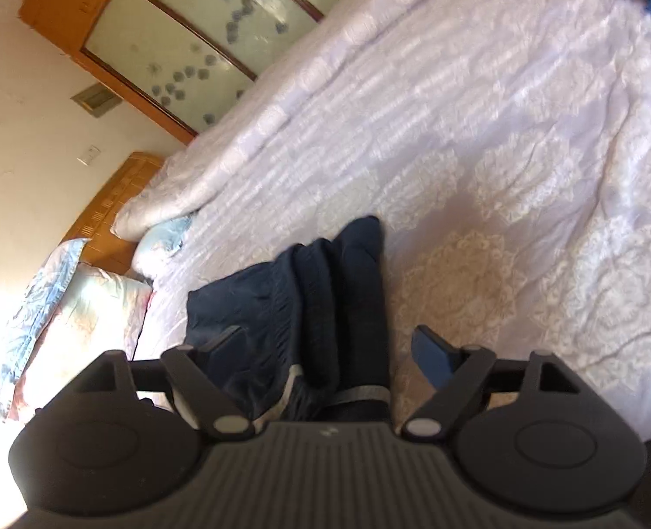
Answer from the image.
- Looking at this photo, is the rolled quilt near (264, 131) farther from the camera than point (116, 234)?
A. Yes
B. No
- B
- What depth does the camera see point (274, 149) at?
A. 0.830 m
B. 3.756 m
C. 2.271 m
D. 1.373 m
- A
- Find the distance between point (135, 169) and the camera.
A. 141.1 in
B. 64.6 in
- B
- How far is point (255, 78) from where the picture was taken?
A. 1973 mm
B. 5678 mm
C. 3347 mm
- A
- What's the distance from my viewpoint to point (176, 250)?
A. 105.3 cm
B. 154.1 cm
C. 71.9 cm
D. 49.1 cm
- A
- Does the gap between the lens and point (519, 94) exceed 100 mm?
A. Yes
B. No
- A
